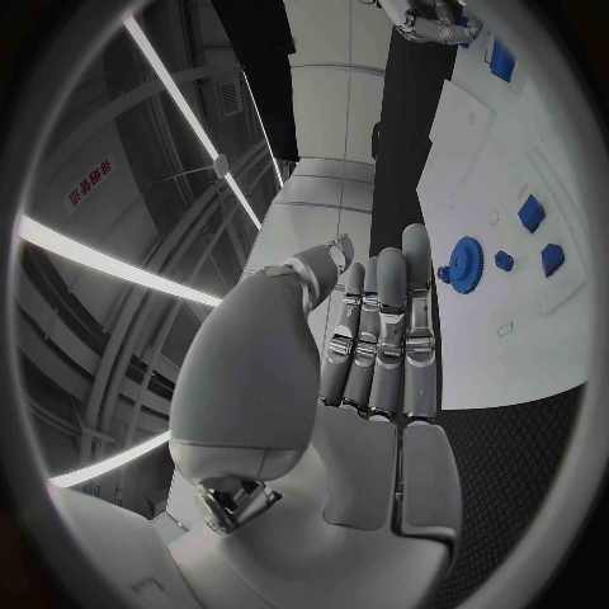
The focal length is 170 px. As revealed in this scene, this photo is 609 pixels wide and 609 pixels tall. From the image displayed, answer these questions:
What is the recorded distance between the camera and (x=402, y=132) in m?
0.412

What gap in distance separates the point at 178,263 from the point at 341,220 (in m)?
2.054

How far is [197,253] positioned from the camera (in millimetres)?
2129

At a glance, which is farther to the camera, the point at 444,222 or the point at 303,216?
the point at 303,216

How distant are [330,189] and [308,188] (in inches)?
10.86

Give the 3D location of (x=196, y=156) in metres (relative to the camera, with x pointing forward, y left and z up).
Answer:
(2.008, 1.782, 1.893)

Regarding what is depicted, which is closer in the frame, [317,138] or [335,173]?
[317,138]

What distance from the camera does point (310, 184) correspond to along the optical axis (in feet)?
6.610

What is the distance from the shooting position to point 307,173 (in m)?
2.144

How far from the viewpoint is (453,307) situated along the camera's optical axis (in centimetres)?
20.3

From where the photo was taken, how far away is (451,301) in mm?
211

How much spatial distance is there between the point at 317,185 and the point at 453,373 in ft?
7.258

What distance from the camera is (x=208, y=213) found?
2.075m

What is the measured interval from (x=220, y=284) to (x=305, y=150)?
2.260 metres

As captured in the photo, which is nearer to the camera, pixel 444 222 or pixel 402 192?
pixel 444 222

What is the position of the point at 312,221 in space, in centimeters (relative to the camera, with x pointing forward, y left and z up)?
(171.0, -4.9, 69.7)

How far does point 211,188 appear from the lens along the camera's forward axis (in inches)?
81.53

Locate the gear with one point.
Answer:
[466, 263]
